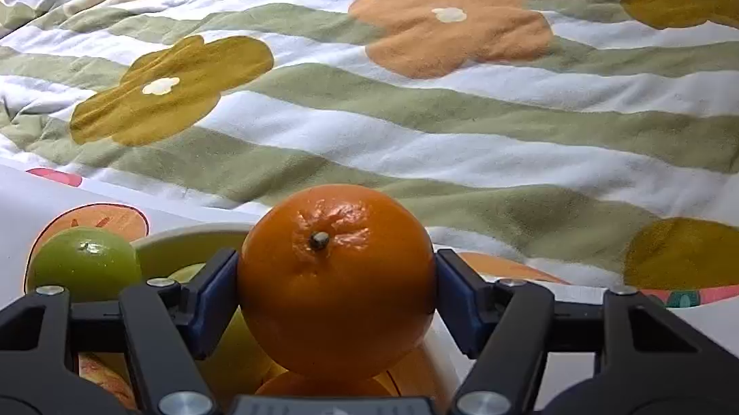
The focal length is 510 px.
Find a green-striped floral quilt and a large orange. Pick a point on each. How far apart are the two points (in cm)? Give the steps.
Green-striped floral quilt: at (535, 71), depth ≈ 58.0 cm
Large orange: at (338, 267), depth ≈ 11.4 cm
Gap in the image plane ≈ 27.2 cm
Depth gap = 58.0 − 11.4 = 46.6 cm
Distance = √(gap in the image plane² + depth gap²) = √(27.2² + 46.6²) = 54.0 cm
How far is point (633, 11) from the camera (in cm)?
62.7
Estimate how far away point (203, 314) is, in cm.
9.8
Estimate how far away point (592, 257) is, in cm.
38.9
